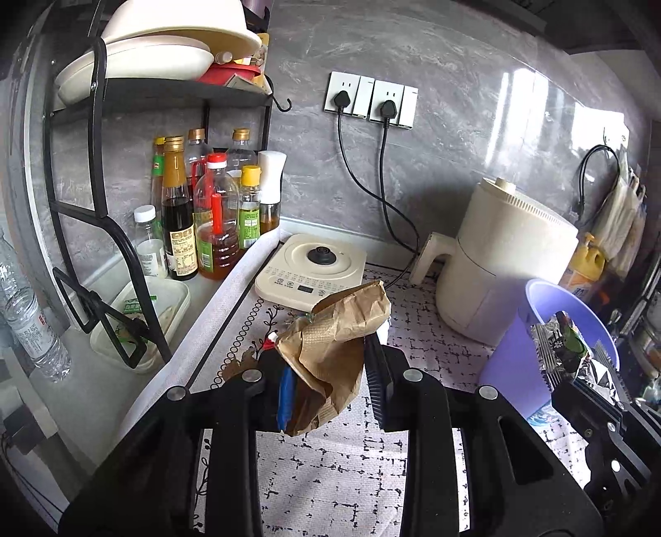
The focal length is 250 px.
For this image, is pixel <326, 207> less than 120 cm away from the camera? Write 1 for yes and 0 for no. 1
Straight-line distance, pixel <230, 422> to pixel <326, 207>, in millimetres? About 523 mm, straight-line.
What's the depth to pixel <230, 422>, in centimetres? The depth is 5.6 cm.
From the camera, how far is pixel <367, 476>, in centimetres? It's about 19.5 cm away.
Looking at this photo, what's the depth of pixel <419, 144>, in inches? Somewhere near 17.6 in.
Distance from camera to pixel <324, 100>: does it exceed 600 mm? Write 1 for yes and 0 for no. 0
